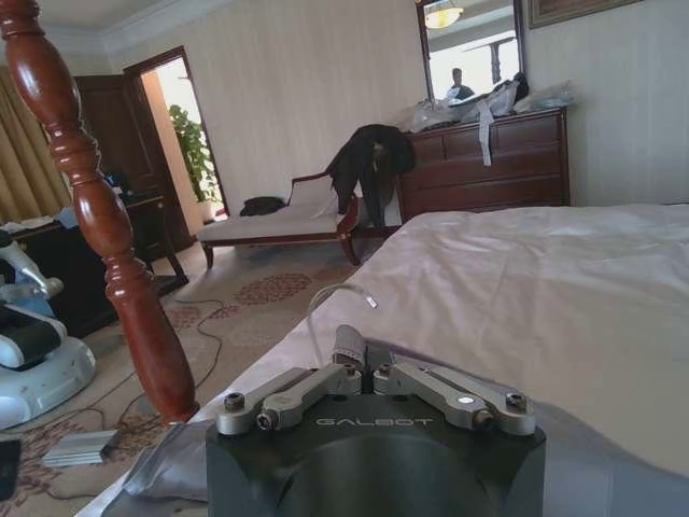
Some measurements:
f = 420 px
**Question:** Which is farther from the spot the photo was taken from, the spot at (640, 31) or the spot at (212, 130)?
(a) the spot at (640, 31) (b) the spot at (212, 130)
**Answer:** (b)

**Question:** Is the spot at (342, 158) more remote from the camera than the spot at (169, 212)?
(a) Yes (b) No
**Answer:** (b)

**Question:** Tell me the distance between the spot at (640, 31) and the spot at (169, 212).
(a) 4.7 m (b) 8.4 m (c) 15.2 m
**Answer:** (a)

